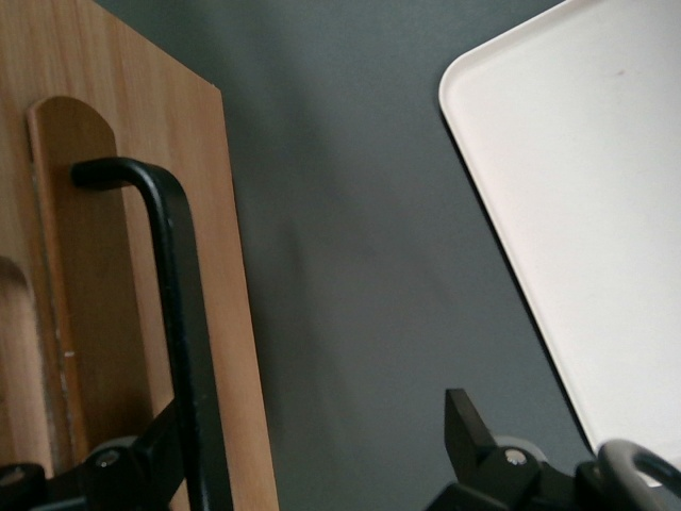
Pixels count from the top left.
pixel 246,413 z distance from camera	220 millimeters
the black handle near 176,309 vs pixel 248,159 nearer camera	the black handle near 176,309
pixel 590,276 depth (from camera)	338 millimeters
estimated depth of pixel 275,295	407 millimeters
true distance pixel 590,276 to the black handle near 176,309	336 millimeters
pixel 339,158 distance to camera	385 millimeters
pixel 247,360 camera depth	233 millimeters
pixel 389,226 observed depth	377 millimeters
